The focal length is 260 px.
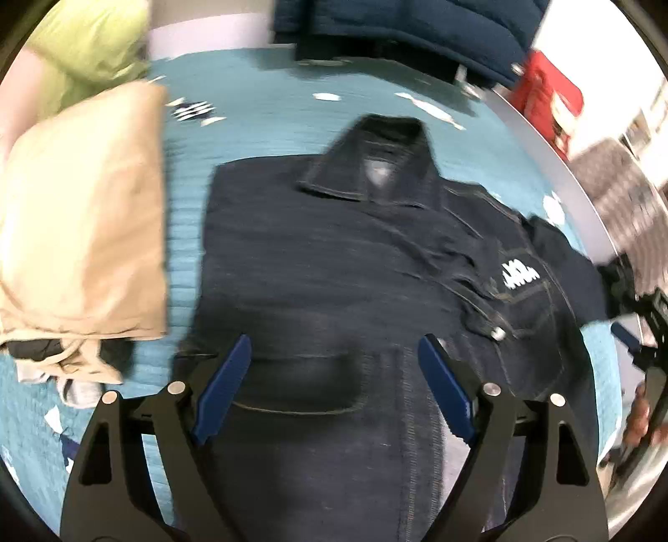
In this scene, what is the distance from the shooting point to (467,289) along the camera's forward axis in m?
0.24

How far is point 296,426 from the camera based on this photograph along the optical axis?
0.16 meters

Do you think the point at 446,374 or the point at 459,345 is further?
the point at 459,345

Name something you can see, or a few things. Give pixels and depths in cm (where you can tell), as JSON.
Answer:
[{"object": "folded beige garment", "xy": [84, 225]}, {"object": "dark denim jacket", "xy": [334, 267], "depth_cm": 22.4}, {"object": "teal quilted bedspread", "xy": [284, 121], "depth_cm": 35.0}]

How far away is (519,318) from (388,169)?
0.25 m

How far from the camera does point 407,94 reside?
50.0 cm

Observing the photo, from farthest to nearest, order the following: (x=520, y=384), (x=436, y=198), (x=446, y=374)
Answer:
(x=436, y=198) > (x=520, y=384) > (x=446, y=374)

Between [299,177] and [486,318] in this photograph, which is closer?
[486,318]

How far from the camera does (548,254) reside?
29.4cm

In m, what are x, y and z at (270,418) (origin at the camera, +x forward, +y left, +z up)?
(0.158, 0.046, -0.107)

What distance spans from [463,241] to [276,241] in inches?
8.05

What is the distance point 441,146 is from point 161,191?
443 millimetres

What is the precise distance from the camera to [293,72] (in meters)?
0.47

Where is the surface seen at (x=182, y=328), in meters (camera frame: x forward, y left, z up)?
(0.193, 0.135, -0.052)

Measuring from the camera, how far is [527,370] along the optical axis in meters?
0.21

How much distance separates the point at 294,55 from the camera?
45.1 cm

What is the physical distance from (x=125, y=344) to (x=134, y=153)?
17.1 cm

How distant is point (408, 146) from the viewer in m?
0.31
